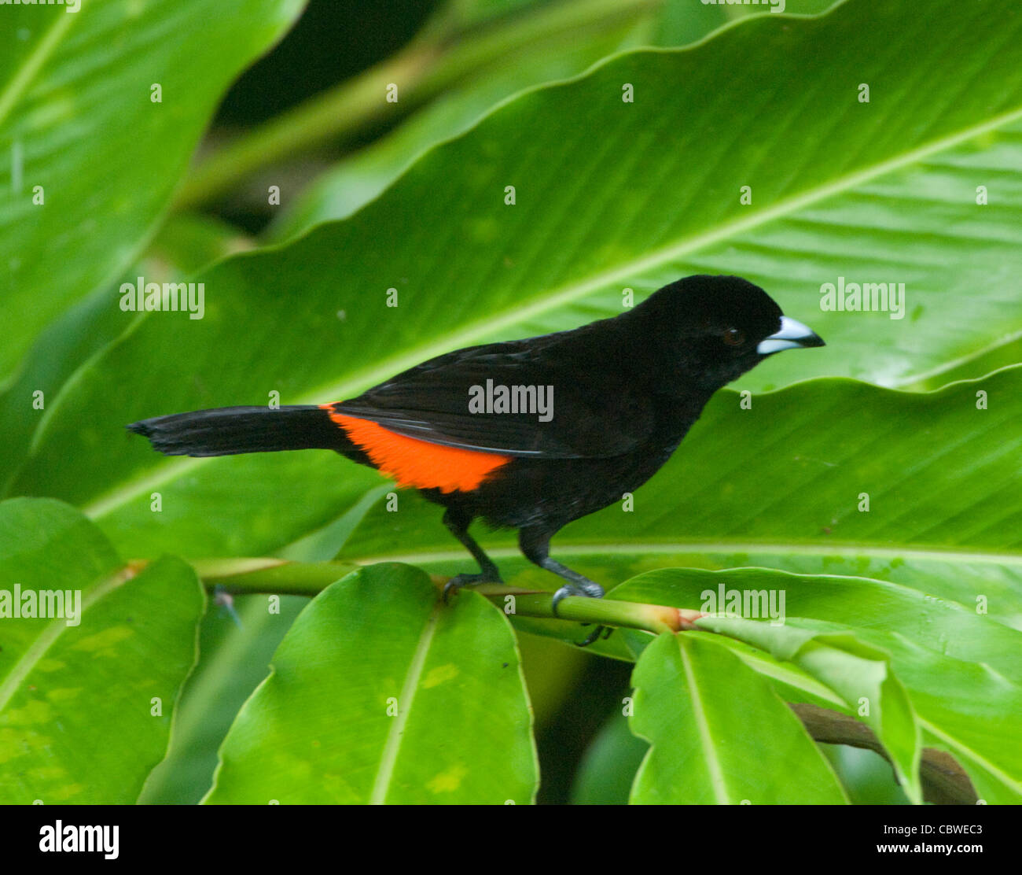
Input: how long is the thing, the bird located at (x=525, y=418)
a. 164 millimetres
b. 357 millimetres
c. 75 millimetres
Output: a
Input: Estimate the distance from the camera to the green stalk located at (x=524, y=599).
a. 677 millimetres
b. 83 millimetres
c. 337 millimetres
d. 167 millimetres
Output: c
Input: Measure the width of the green leaf located at (x=385, y=703) from the image.
a. 196 millimetres
b. 37 millimetres
c. 112 millimetres
d. 64 millimetres
Output: d
